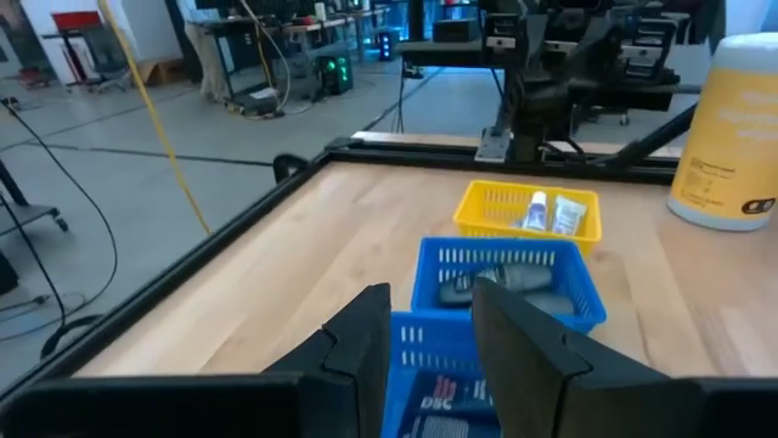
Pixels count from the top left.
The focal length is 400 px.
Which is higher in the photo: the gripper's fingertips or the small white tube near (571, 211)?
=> the small white tube near (571, 211)
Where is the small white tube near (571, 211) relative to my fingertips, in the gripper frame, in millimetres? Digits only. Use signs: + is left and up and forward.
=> [-204, -92, 350]
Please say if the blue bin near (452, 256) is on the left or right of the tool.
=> right
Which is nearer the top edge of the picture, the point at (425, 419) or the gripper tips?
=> the gripper tips
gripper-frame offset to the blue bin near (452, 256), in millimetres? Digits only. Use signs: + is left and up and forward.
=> [-53, -119, 282]
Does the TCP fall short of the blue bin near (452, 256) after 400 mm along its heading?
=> no
